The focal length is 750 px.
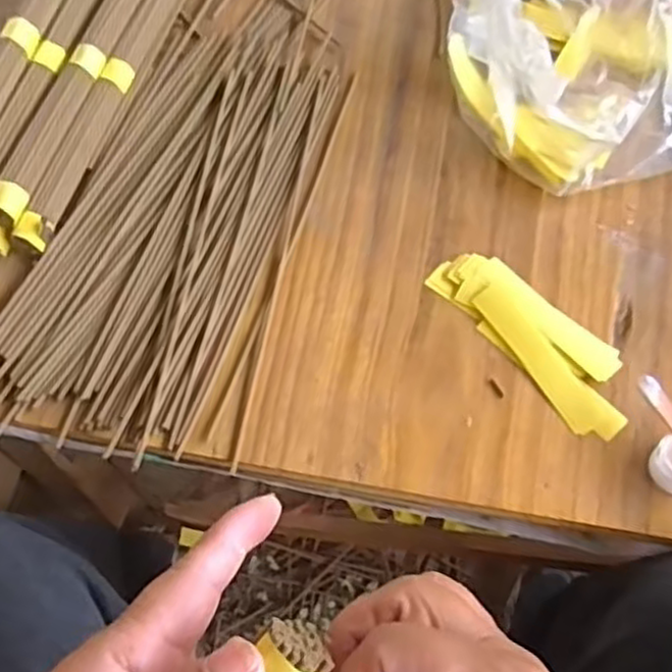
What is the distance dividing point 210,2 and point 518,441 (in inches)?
17.18

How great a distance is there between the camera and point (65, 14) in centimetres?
59.8

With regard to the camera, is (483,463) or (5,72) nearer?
(483,463)

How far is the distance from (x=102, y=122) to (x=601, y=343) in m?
0.384

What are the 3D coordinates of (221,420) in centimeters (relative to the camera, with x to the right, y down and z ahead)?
(-7.1, 5.5, 46.9)

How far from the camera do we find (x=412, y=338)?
0.493 m

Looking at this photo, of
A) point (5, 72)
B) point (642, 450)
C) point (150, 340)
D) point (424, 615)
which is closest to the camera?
point (424, 615)

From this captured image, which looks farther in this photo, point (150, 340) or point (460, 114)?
point (460, 114)

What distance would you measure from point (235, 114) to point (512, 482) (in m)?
0.334

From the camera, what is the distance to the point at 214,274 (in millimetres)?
515

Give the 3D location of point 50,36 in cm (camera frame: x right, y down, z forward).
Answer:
(-20.4, -21.0, 58.6)

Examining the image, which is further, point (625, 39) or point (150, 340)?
point (625, 39)

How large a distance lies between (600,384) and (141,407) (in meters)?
0.287

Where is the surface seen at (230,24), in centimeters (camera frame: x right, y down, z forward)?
(-8.0, -23.9, 63.4)

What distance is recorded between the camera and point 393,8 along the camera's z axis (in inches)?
25.41

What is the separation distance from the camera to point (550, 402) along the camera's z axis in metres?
0.465

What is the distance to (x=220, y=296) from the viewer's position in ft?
1.663

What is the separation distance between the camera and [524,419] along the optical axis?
46.1cm

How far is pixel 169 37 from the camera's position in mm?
626

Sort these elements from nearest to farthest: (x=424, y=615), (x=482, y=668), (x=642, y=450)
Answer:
1. (x=482, y=668)
2. (x=424, y=615)
3. (x=642, y=450)

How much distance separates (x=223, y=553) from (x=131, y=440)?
24.4 centimetres

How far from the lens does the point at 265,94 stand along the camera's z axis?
589 mm

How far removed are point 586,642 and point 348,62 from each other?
458 millimetres
